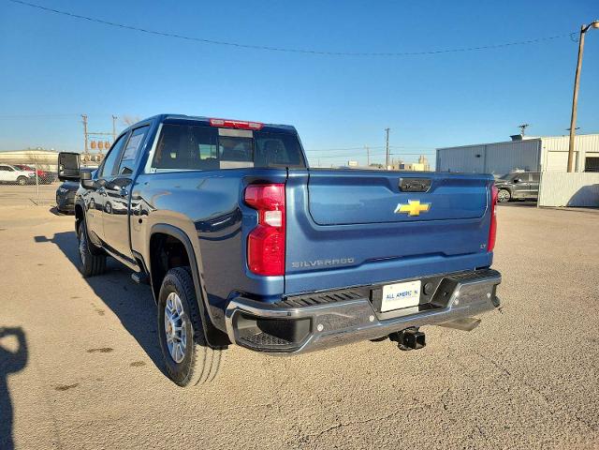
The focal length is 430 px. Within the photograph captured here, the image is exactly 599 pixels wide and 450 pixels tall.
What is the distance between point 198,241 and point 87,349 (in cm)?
188

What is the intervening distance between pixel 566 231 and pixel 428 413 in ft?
37.8

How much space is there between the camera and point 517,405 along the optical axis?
2895mm

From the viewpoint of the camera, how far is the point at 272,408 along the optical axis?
288 centimetres

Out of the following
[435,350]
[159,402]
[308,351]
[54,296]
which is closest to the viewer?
[308,351]

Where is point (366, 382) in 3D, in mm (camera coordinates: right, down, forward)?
(495, 1166, 3213)

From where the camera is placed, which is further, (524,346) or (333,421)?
(524,346)

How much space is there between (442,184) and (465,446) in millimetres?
1597

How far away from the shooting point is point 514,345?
389 cm

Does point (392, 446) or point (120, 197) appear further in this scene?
point (120, 197)

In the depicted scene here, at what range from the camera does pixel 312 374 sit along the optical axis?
336 cm

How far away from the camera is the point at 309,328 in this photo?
2.33 meters

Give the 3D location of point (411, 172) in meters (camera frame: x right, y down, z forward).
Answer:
(0.72, -0.34, 2.78)

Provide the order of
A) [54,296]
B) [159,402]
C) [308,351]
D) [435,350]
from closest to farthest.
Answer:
[308,351], [159,402], [435,350], [54,296]

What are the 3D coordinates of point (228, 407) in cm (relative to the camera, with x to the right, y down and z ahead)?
(-47, 121, 288)

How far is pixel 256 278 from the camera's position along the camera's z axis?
7.59 ft

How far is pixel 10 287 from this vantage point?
5.77m

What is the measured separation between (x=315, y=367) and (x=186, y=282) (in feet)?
4.21

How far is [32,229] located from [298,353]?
12068 mm

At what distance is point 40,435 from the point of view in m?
2.53

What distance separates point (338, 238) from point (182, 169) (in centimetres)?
225

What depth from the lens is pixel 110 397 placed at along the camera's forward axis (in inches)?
117

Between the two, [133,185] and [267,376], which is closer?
[267,376]
